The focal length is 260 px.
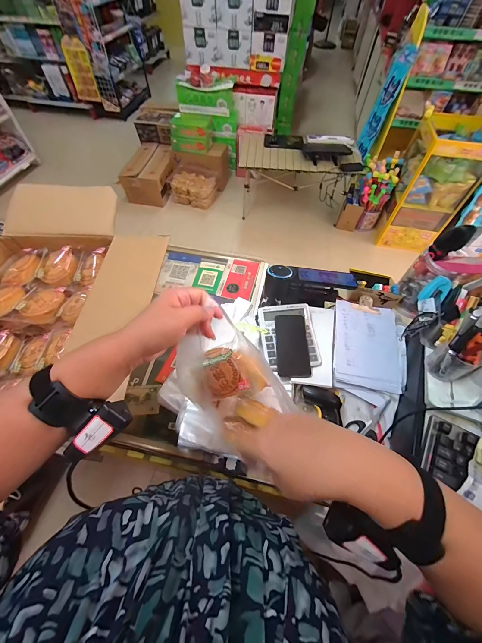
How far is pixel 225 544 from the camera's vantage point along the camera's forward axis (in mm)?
240

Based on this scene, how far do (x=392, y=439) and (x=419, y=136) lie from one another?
2092mm

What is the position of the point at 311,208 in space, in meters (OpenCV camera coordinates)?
(0.584, -0.939, 2.166)

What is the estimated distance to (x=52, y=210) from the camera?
2.063ft

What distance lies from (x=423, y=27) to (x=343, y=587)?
9.179 feet

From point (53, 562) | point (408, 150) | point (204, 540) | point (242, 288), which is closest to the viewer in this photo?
point (53, 562)

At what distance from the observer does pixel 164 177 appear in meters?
2.337

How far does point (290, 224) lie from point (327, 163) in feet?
1.669

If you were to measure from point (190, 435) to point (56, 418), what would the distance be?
0.969ft

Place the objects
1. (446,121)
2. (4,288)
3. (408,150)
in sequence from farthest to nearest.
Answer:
(408,150) > (446,121) > (4,288)

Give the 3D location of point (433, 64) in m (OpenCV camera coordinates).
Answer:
(1.198, -1.591, 1.614)

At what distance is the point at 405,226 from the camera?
6.611ft

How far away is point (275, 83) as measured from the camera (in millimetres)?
2159

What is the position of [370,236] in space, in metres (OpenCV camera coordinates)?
(1.091, -0.714, 2.190)

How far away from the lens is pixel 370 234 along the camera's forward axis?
7.200ft

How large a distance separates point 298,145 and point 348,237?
2.813ft

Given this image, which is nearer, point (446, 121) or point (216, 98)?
point (446, 121)

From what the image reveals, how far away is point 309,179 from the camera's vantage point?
2.026m

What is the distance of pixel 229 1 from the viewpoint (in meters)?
1.877

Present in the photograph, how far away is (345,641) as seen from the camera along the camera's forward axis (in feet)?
0.688

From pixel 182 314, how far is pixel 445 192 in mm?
2205

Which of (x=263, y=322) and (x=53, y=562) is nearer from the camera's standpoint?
(x=53, y=562)

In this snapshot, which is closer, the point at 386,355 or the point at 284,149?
the point at 386,355
